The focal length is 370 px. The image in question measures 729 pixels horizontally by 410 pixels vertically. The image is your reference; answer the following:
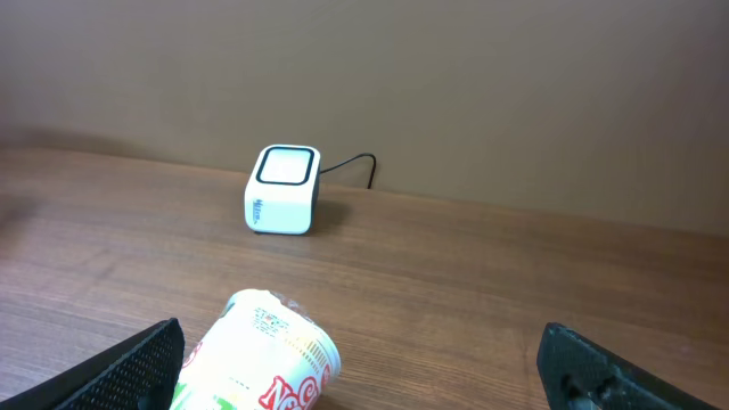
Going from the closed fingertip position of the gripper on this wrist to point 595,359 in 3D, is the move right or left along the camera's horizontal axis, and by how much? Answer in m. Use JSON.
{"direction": "right", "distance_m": 0.047}

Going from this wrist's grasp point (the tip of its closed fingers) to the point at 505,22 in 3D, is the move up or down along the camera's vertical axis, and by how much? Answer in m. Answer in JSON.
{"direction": "up", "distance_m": 0.283}

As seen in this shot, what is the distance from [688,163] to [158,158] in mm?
896

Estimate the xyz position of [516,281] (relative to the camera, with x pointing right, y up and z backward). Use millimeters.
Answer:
(181, -90, -428)

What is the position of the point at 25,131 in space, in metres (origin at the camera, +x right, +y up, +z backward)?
(-0.715, 0.155, -0.780)

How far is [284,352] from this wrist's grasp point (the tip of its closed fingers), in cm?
14.8

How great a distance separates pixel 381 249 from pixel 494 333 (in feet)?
0.570

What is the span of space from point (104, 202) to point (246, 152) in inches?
9.32

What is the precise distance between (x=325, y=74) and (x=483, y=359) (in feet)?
1.516

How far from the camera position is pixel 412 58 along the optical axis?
0.547m

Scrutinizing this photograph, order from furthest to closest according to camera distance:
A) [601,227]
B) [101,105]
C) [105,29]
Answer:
[101,105]
[105,29]
[601,227]

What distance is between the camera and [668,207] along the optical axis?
1.823ft

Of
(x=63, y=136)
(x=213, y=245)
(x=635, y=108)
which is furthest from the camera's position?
(x=63, y=136)

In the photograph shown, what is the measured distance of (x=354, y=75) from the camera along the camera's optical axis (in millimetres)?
576

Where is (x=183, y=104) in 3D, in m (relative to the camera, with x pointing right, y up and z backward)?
(-0.321, 0.181, -0.667)

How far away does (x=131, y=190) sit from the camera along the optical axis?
60.2cm

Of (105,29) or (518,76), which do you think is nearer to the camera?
(518,76)

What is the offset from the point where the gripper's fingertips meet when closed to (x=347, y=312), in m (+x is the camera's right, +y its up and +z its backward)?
(-0.013, -0.073, -0.274)

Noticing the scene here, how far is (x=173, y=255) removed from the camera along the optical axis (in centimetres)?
44.2

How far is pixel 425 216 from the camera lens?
1.857ft

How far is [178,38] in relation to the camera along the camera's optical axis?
24.24 inches

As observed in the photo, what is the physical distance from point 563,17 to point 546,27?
0.073ft

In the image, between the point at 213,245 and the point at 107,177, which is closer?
the point at 213,245

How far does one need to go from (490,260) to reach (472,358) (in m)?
0.170

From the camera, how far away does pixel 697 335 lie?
36.4 cm

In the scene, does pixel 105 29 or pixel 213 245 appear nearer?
pixel 213 245

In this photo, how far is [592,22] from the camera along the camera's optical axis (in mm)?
478
